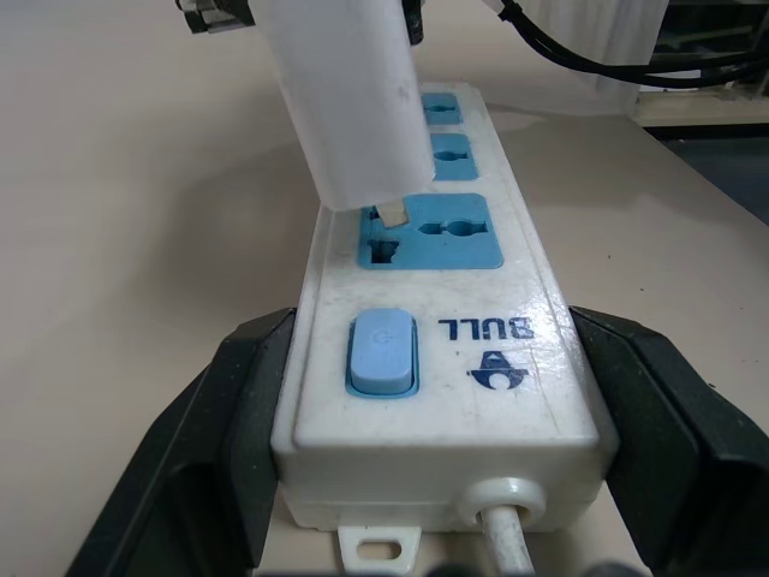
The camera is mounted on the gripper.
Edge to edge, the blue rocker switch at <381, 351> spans 1.2 cm.
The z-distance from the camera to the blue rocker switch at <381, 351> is 8.4 cm.
